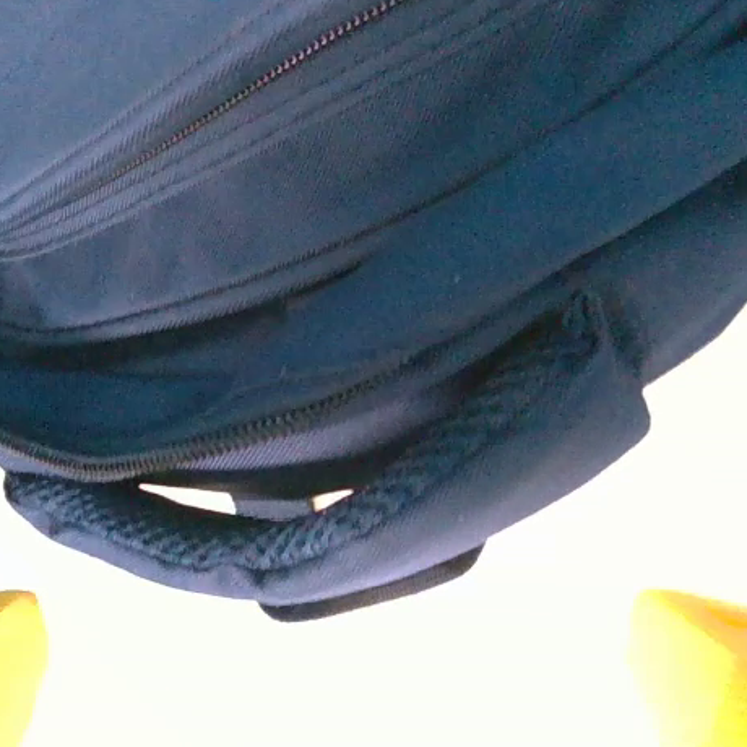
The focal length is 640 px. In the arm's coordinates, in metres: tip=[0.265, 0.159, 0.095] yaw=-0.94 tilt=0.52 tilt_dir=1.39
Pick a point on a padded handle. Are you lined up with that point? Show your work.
Padded handle: pixel (338, 533)
Going straight down, the gripper lands at: (382, 558)
Gap right in the image ≈ -0.009 m
Gap up in the image ≈ 0.005 m
Image right, in the arm's axes = (cos(yaw), sin(yaw)) = (cos(-0.94), sin(-0.94)) = (0.590, -0.808)
Image up, in the arm's axes = (-sin(yaw), cos(yaw)) = (0.808, 0.590)
Move = gap right * image right + gap up * image up = -0.009 * (0.590, -0.808) + 0.005 * (0.808, 0.590) = (-0.001, 0.010) m
New position = tip + move = (0.265, 0.159) + (-0.001, 0.010) = (0.264, 0.169) m
Length of the move = sqrt((-0.001)^2 + 0.010^2) = 0.010 m
Lined up (within 0.02 m)? 0.010 < 0.02, so yes
